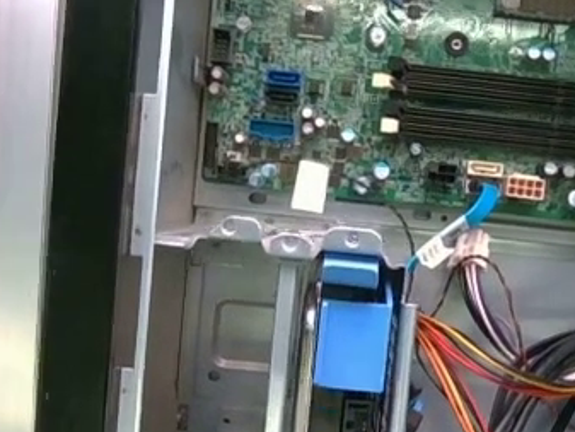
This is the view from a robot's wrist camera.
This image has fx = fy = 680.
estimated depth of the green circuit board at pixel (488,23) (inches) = 13
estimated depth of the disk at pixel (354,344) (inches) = 8
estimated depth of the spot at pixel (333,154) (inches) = 13
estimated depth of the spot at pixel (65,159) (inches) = 7
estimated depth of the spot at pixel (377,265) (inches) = 8
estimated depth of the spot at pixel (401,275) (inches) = 8
